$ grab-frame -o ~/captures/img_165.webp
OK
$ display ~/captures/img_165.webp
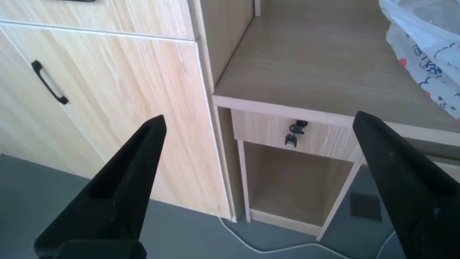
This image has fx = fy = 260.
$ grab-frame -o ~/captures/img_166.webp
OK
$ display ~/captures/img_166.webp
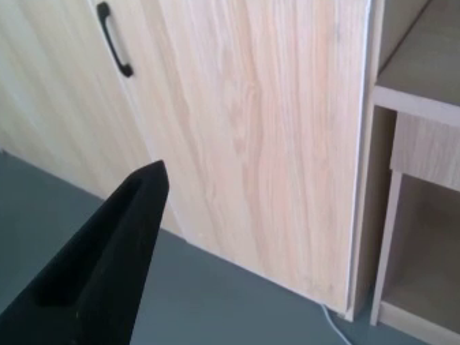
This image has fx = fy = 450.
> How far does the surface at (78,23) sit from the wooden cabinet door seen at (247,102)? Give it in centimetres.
30.0 centimeters.
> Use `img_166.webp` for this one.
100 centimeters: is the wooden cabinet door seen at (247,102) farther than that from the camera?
No.
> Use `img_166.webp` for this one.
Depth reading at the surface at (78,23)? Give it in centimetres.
72.7 centimeters.
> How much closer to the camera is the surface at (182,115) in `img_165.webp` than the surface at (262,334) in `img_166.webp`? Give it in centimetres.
41.8 centimeters.
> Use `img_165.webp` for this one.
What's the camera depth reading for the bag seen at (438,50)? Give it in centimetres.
38.7 centimeters.
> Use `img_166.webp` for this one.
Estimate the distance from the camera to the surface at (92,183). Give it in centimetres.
114.3 centimeters.
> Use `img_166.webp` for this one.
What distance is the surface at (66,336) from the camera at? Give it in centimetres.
8.0 centimeters.
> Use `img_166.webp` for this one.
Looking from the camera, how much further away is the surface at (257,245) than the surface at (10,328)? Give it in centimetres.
81.8 centimeters.
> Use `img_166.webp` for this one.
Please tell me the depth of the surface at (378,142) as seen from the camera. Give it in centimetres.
58.7 centimeters.
